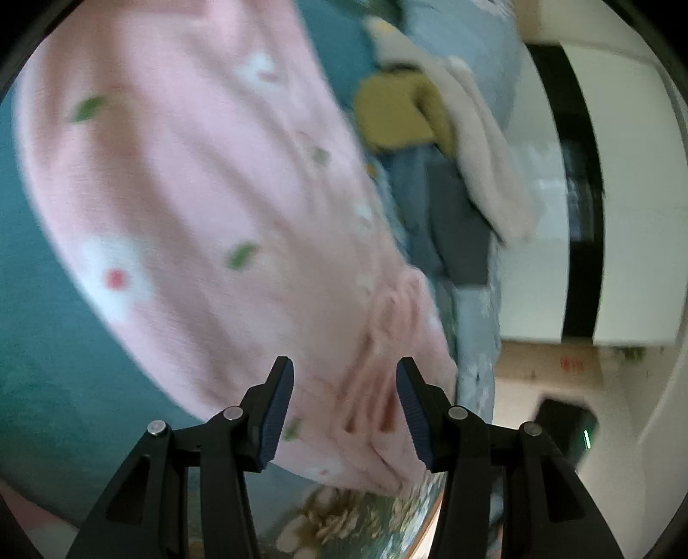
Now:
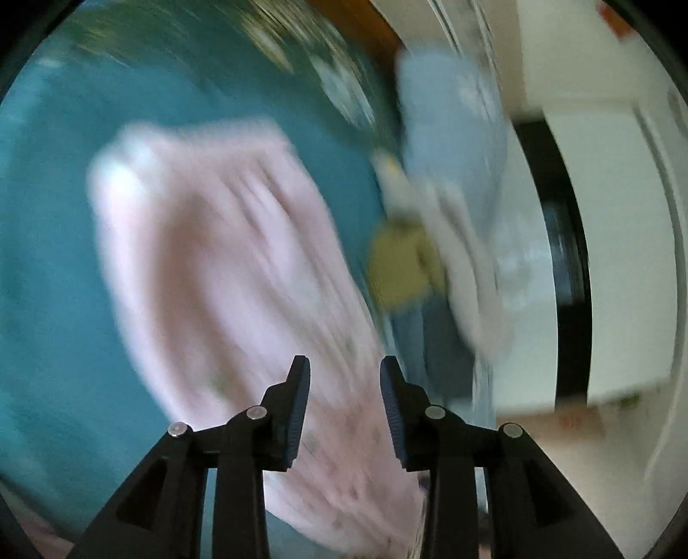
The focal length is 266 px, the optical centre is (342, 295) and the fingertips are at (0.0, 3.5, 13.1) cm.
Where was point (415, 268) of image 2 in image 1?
[414, 110]
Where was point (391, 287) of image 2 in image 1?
[383, 126]
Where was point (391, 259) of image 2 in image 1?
[383, 95]
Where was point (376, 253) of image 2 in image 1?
[365, 89]
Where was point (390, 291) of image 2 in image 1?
[383, 132]
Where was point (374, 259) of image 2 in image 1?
[363, 95]
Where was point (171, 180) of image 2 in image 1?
out of view
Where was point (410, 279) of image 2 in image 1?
[407, 120]
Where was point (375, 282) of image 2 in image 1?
[363, 119]
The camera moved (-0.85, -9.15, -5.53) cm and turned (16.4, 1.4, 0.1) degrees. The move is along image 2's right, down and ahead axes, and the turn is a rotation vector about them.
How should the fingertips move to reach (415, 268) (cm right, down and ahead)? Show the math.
Same point in image 1: (414, 110)
Lens distortion: too large to triangulate
Estimated depth: about 36.7 cm
Right of the camera: about 10.3 cm
Down from the camera: about -3.7 cm
From the fingertips = (right, down, depth) - fingertips = (10.3, -3.7, 36.7) - (0.0, 3.5, 13.1) = (10.3, -7.2, 23.6) cm
Between the fingers? no
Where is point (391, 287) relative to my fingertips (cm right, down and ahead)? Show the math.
Same point in image 1: (383, 126)
Lens distortion: too large to triangulate
Estimated depth: about 35.2 cm
Right of the camera = (x - centre x) * depth / focal length = (391 - 342) * 35.2 / 266 = 6.5 cm
Down from the camera = (y - centre y) * depth / focal length = (287 - 295) * 35.2 / 266 = -1.1 cm
From the fingertips = (right, down, depth) - fingertips = (6.5, -1.1, 35.2) - (0.0, 3.5, 13.1) = (6.5, -4.6, 22.1) cm
Between the fingers? no
